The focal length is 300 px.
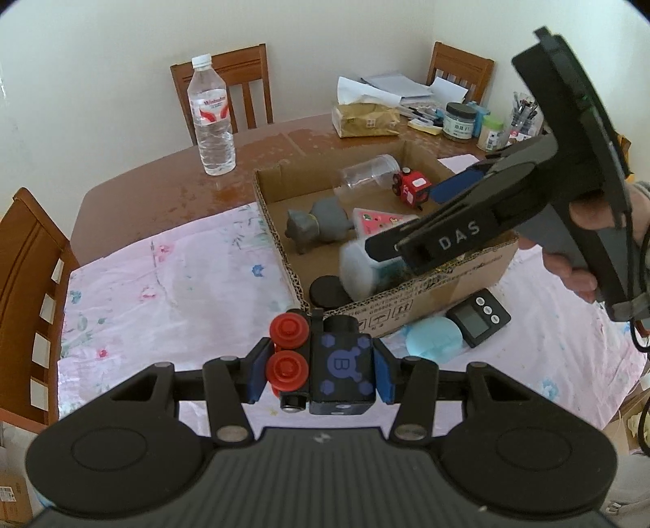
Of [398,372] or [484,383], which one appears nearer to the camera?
[484,383]

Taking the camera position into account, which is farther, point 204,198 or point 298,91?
point 298,91

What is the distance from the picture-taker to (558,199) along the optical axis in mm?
105

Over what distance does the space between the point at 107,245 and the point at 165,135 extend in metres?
0.906

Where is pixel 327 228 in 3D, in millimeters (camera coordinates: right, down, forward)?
(6, -50, 336)

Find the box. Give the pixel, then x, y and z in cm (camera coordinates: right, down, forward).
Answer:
(410, 312), at (8.5, 3.8, 28.1)

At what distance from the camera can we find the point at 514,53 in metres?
0.833

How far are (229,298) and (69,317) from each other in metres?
0.250

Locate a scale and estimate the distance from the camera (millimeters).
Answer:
(478, 320), 296 millimeters

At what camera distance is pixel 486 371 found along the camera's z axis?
0.282ft

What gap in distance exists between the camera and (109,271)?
35.7cm

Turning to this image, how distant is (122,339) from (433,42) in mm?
1825

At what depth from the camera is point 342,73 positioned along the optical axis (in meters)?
1.214

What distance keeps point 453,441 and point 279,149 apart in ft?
1.935

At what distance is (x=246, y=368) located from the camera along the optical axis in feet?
0.345

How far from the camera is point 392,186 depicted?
1.356 ft

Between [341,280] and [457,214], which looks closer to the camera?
[457,214]

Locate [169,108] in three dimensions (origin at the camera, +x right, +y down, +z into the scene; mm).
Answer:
(-626, -675, 989)

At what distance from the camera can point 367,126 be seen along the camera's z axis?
1.863 feet
